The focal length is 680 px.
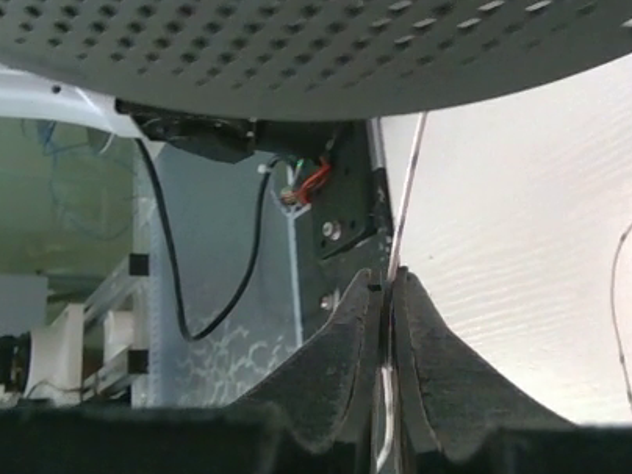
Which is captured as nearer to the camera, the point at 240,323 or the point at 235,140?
the point at 235,140

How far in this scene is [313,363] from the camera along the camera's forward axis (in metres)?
0.09

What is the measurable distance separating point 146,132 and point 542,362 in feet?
0.89

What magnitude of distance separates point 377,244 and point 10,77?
0.24 m

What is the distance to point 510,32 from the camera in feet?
0.30

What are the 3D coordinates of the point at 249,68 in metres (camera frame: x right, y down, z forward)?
(-0.010, -0.027, 0.110)

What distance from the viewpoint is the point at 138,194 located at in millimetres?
964

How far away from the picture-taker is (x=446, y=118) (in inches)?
15.56

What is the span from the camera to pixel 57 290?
2251mm

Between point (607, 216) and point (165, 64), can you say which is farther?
point (607, 216)

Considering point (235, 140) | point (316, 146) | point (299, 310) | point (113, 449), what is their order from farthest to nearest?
point (299, 310) → point (316, 146) → point (235, 140) → point (113, 449)

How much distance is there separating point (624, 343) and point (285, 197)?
0.31 meters

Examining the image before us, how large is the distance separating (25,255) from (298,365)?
91.34 inches

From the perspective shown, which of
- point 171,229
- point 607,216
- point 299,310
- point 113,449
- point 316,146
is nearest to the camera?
point 113,449

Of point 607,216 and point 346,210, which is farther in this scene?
point 346,210

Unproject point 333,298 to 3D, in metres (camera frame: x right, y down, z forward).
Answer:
(0.014, 0.043, 0.480)

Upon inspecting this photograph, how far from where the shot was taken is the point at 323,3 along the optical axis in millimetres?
92

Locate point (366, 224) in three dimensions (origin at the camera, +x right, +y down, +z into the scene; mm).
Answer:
(35, -9, 446)

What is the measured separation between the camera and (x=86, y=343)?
1072mm

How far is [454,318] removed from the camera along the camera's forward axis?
0.37 meters

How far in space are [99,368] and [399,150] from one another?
2.525 ft

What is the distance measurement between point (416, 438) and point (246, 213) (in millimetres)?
571

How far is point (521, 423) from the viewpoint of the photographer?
69 millimetres
